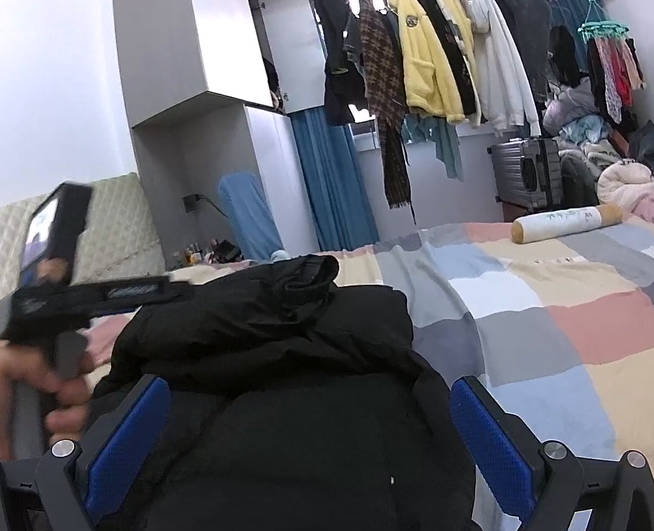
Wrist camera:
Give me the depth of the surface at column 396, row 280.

Approximately 759 millimeters.

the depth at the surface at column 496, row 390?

Approximately 343 millimeters.

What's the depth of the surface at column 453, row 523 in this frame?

Approximately 172 millimeters.

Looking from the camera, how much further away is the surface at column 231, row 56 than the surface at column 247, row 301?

Approximately 951 millimeters.

